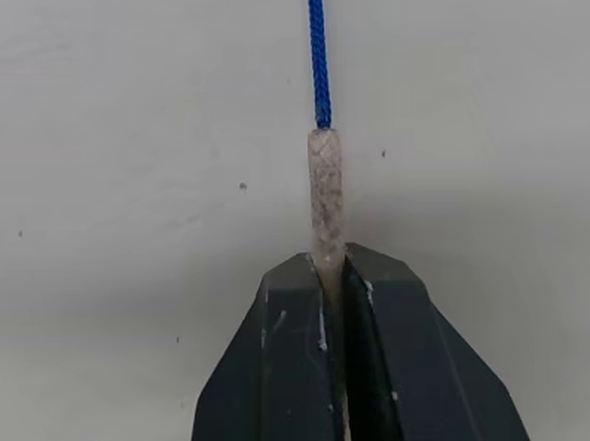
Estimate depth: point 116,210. 103 millimetres.
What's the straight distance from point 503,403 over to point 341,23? 66 millimetres.
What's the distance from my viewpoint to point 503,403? 67 millimetres.
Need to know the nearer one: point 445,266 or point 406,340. Point 406,340.
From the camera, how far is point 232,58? 101 millimetres.
